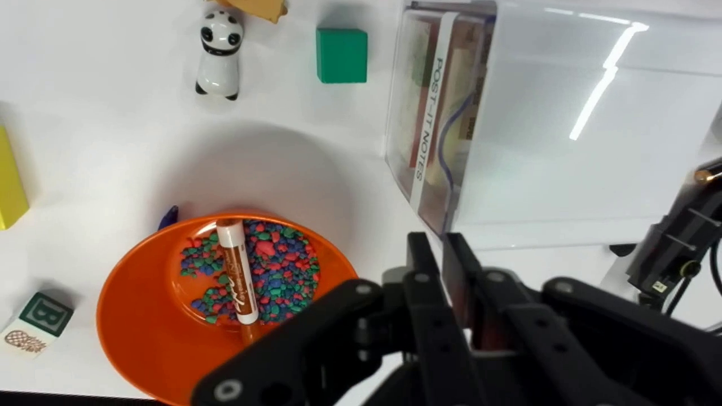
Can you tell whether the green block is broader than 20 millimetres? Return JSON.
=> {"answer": true}
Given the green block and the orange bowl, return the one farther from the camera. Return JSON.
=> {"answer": "orange bowl"}
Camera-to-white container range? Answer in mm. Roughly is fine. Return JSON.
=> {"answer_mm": 193}
